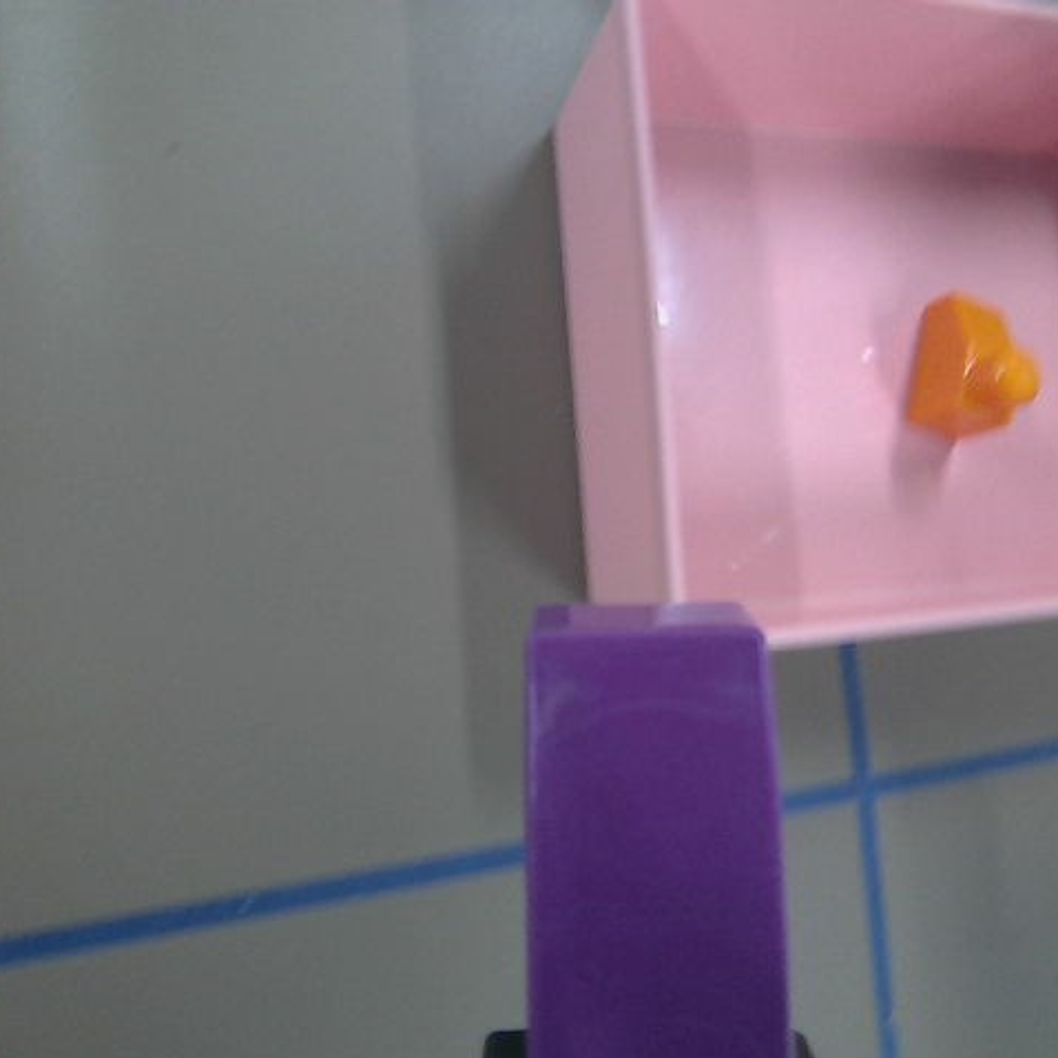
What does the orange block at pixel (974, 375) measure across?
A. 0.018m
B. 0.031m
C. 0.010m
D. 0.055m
D.
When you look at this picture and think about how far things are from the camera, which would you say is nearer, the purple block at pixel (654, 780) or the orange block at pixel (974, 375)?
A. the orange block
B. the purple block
B.
